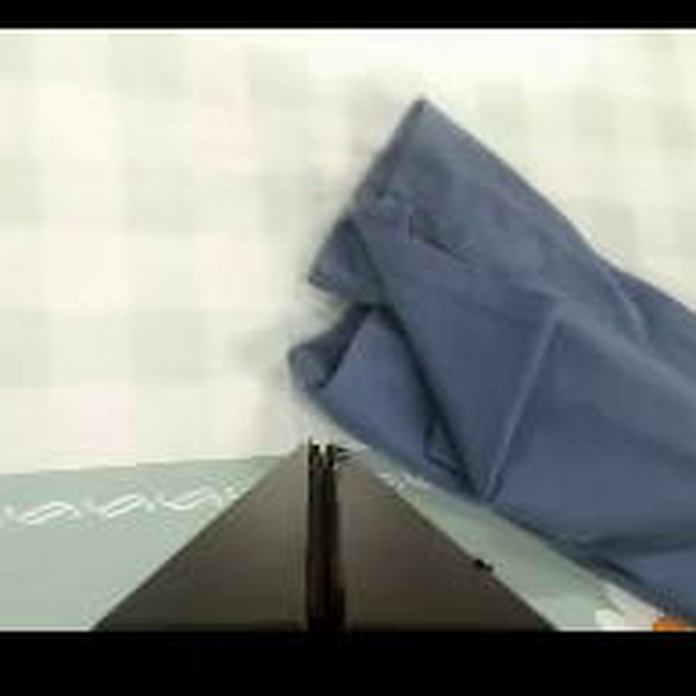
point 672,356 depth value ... 540 mm
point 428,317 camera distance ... 447 mm
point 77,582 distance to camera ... 389 mm
